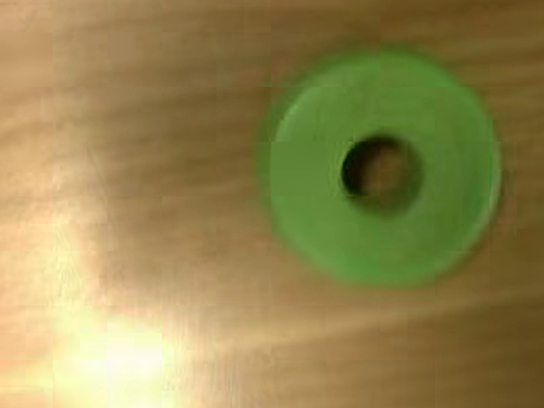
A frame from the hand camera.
I want to know how far the spot at (302, 320) is from the camera. Roughly is fine.
=> 16 centimetres
Please tell me the depth of the spot at (468, 280) as seen from the camera. Roughly is fine.
=> 16 centimetres
So how far away from us is the spot at (401, 275) in this picture? Roughly is fine.
=> 14 centimetres
distance from camera to the spot at (480, 239)? Roughly is fine.
=> 16 centimetres
I'm wondering how far the spot at (302, 320) is from the spot at (75, 2). Roughly is fine.
=> 9 centimetres
Estimate how far the spot at (468, 280) lies from the spot at (116, 41) in the physical scene. Roughly is fine.
=> 10 centimetres
Less than 8 centimetres from the camera: is that where the spot at (116, 41) is?
=> no
Give the depth of the spot at (195, 291) relative to the camera. Roughly is fine.
=> 16 centimetres
